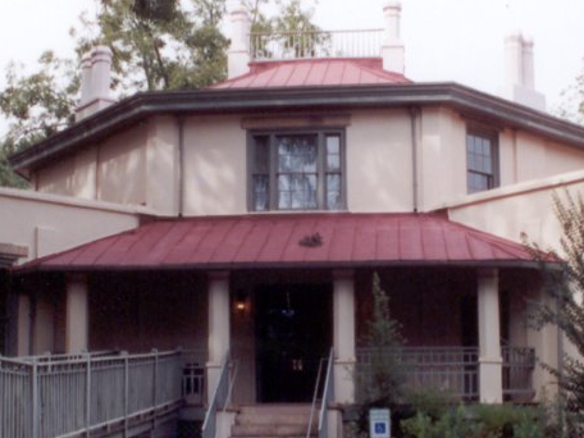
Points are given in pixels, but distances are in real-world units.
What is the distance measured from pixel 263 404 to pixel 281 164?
15.4ft

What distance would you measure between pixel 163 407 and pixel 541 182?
7233 millimetres

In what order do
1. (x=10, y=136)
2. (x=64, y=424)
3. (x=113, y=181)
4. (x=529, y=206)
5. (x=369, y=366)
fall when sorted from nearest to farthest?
(x=64, y=424), (x=369, y=366), (x=529, y=206), (x=113, y=181), (x=10, y=136)

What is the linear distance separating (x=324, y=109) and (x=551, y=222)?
5296mm

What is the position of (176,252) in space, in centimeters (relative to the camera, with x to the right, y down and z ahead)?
(-200, 59, 1887)

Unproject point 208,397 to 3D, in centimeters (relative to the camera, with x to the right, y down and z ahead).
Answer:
(-143, 305, 1856)

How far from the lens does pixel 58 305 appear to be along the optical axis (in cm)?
2039

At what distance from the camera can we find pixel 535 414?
586 inches

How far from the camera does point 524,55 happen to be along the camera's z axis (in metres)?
25.2

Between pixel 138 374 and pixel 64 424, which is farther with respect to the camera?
pixel 138 374

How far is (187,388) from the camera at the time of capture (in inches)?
777

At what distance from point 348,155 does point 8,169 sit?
21.7 m

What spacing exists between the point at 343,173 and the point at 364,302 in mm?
2581

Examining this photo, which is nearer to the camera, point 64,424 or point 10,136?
point 64,424

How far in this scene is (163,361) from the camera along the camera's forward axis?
17995 millimetres

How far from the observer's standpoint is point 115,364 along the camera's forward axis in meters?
15.3

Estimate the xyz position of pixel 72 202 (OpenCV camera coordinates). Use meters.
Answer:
(-3.98, -0.29, 19.83)

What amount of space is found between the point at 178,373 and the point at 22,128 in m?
21.0

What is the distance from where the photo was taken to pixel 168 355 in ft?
60.2

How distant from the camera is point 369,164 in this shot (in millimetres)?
20865

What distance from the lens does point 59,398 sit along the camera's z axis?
41.8 feet

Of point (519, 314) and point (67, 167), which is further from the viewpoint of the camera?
point (67, 167)

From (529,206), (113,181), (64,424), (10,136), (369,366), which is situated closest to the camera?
(64,424)
